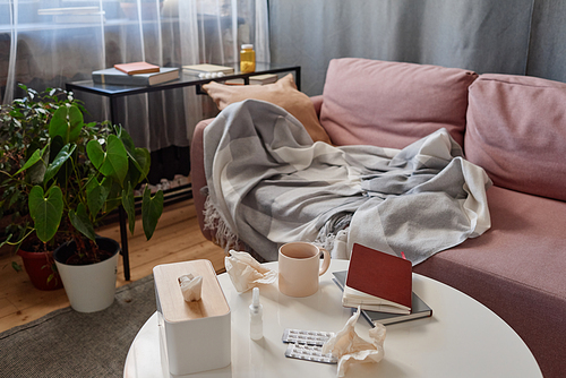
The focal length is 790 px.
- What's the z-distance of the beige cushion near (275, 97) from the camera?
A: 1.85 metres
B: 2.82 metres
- B
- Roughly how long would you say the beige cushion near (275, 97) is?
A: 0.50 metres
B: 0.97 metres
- A
